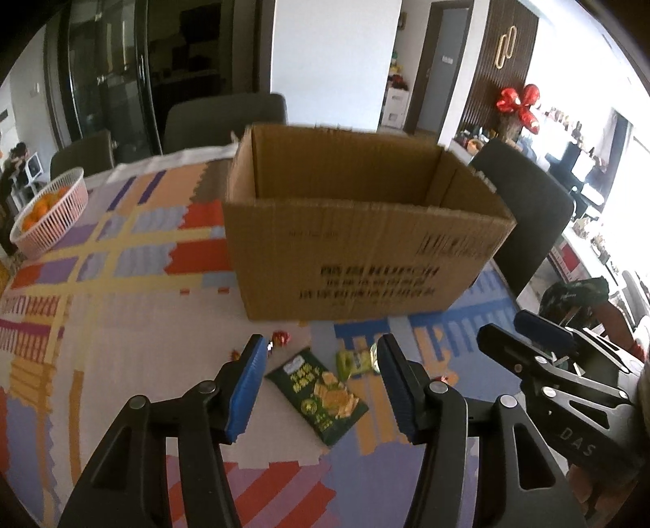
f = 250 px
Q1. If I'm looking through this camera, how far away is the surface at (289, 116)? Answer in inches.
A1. Roughly 44in

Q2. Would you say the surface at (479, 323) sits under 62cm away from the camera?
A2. Yep

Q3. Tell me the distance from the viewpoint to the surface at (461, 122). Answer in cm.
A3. Roughly 180cm

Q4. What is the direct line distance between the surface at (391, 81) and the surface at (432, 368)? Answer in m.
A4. Roughly 3.78m

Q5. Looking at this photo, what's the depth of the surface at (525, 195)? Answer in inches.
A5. Roughly 20in

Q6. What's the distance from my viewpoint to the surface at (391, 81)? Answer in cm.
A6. Roughly 261cm

